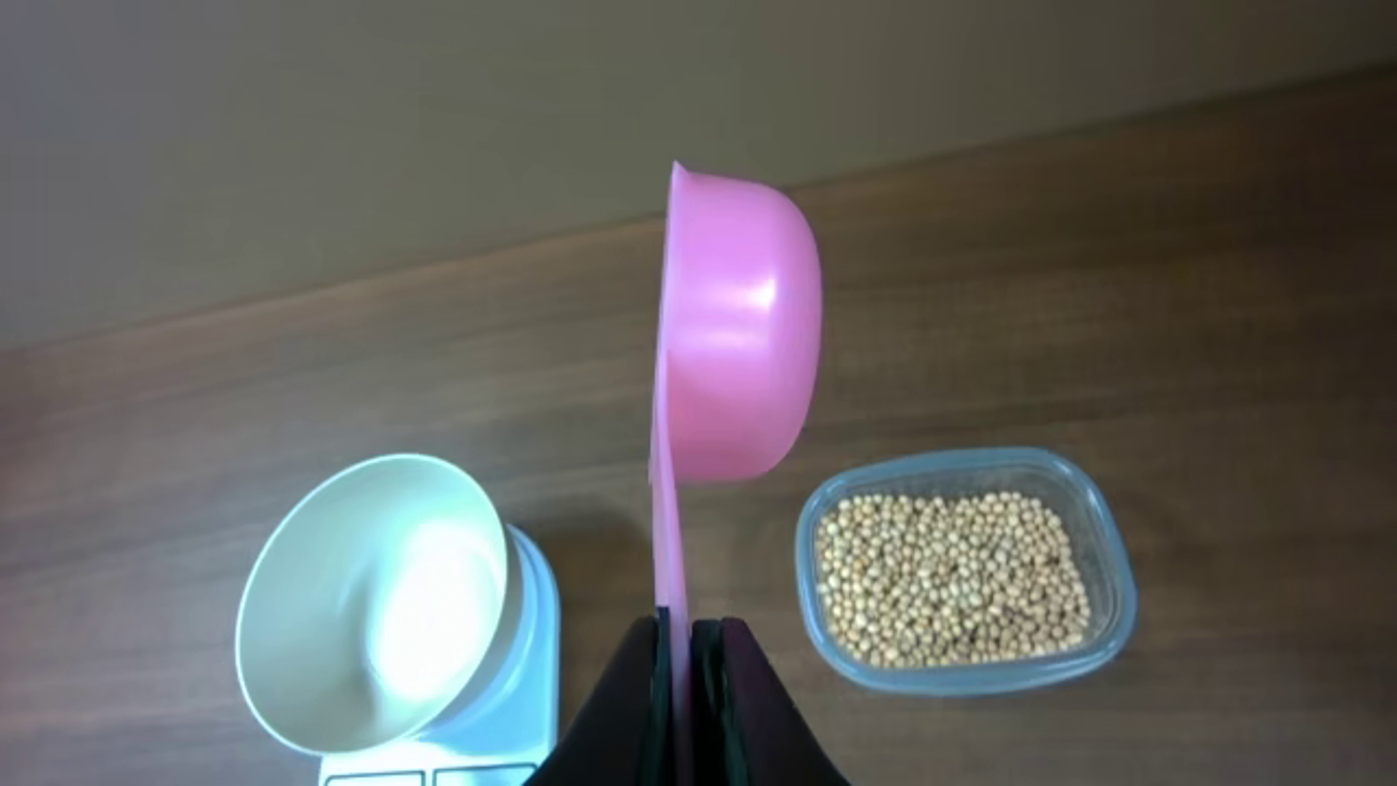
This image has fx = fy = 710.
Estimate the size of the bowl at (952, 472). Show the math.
Physical size ≈ 16.0 cm
Edge pixels: (800, 591), (1128, 554)
Size in the image = √((1128 - 800)² + (591 - 554)²) = 330 px
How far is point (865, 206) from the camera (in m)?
0.576
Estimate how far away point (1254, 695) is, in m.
0.365
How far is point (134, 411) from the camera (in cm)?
65.7
